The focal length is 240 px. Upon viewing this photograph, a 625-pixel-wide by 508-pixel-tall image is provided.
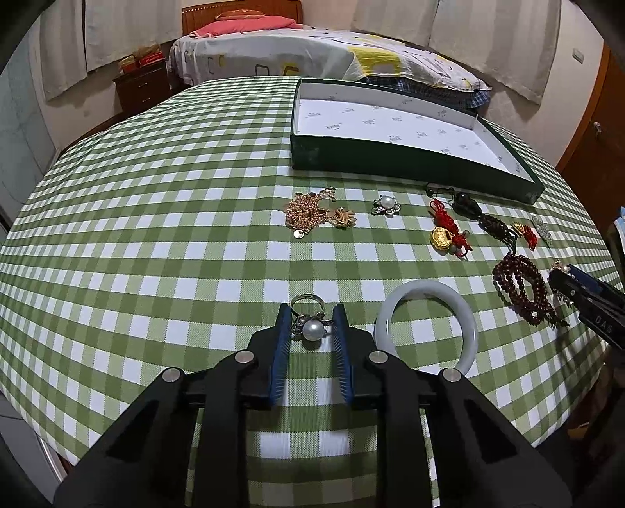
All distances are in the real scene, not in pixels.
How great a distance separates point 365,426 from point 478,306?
0.366ft

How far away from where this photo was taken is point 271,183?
194 mm

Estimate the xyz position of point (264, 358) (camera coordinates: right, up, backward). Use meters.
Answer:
(-0.017, -0.037, -0.078)

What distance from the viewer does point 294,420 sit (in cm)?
9.7

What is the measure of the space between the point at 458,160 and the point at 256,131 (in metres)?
0.218

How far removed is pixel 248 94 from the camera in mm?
348

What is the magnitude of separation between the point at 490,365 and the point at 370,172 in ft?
0.615

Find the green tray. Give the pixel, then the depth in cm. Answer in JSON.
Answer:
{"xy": [410, 166], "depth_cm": 20.0}

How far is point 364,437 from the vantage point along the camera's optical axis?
0.302 feet

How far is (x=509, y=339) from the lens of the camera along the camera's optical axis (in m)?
0.123

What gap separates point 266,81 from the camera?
44.8cm

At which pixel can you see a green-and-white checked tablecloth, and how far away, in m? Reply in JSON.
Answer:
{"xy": [156, 234], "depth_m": 0.156}

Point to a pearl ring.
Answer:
(312, 326)

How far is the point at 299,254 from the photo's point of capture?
0.154 meters

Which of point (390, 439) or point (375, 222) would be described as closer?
point (390, 439)

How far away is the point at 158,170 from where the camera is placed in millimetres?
203

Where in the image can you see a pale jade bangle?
(425, 326)

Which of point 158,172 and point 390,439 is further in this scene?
point 158,172

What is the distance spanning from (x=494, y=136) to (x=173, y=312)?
482 mm

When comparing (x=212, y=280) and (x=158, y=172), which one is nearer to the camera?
(x=212, y=280)

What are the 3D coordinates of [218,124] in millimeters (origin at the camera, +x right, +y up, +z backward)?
(-122, 165, -262)
